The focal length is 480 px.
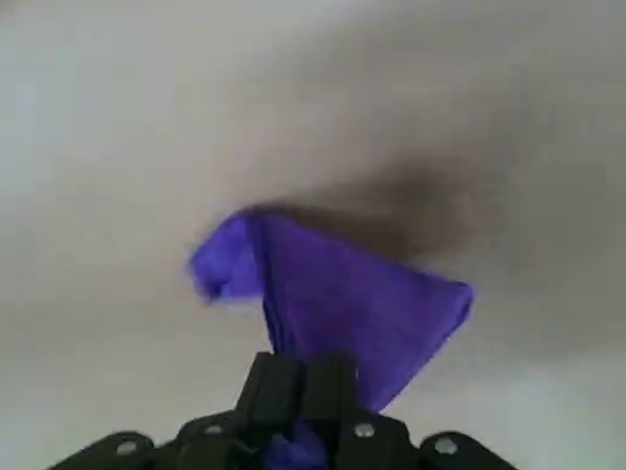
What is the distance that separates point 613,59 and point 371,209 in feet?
0.523

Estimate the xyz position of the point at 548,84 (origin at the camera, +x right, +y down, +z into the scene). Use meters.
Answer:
(0.131, -0.083, 0.255)

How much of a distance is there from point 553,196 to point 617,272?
0.240 feet

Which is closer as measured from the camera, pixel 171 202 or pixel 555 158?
pixel 555 158

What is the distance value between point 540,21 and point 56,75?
291 millimetres

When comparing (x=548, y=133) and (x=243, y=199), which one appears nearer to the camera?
(x=548, y=133)

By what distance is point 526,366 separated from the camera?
0.356 meters

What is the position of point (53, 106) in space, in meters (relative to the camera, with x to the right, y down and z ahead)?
(-0.171, -0.085, 0.320)

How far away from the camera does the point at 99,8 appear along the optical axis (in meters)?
0.282

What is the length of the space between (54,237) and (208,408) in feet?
0.662

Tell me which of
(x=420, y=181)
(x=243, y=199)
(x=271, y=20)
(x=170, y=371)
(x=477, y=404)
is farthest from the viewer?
(x=170, y=371)

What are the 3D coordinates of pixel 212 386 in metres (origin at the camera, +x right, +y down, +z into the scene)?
(-0.089, 0.135, 0.429)

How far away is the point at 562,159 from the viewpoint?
274 millimetres

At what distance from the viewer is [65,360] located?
1.471ft

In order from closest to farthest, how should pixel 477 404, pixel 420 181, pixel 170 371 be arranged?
pixel 420 181 < pixel 477 404 < pixel 170 371

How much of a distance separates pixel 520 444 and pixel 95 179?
39.9cm

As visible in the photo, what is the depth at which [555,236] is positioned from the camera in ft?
0.981

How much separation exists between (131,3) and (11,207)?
7.51 inches

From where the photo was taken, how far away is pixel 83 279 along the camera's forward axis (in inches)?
15.46

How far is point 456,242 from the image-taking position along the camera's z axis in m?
0.314

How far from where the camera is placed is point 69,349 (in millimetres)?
439

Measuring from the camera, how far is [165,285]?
0.380m

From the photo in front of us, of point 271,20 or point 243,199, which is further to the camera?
point 243,199
